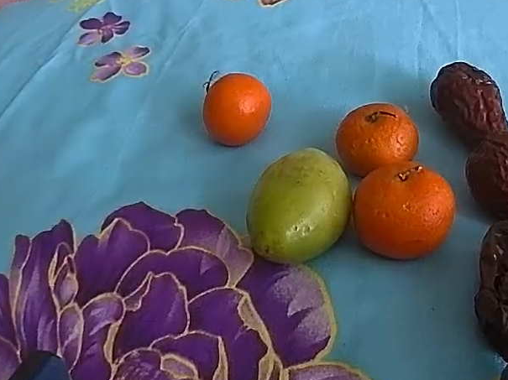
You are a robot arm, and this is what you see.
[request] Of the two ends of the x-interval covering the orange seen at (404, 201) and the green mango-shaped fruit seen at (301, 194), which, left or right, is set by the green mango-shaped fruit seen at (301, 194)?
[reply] Left
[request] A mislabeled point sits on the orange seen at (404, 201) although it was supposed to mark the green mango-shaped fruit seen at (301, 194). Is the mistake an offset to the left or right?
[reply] Right
